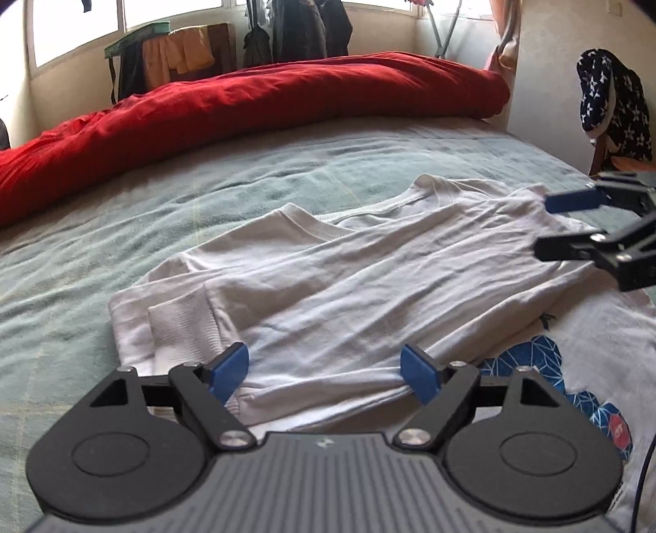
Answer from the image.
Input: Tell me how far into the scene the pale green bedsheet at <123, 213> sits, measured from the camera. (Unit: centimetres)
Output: That's 31.8 centimetres.
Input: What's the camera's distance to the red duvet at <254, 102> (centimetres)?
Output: It's roughly 46.5 centimetres from the lens.
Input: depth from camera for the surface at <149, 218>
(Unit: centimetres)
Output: 29.9 centimetres, roughly.
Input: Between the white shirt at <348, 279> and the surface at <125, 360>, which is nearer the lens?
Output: Going with the surface at <125, 360>.
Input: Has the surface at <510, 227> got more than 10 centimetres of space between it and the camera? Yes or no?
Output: yes
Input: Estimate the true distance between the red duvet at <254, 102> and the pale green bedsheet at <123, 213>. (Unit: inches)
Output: That's roughly 11.8 inches.
